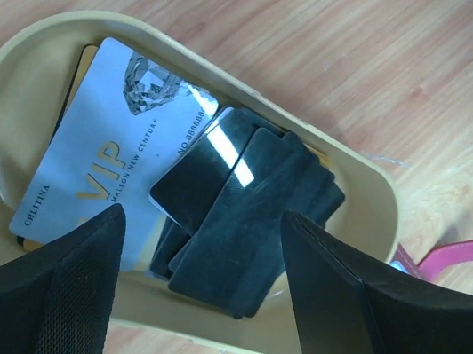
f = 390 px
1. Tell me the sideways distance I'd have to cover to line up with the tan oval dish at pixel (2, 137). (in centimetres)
Left: 7.8 cm
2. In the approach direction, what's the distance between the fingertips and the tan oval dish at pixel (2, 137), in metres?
About 0.020 m
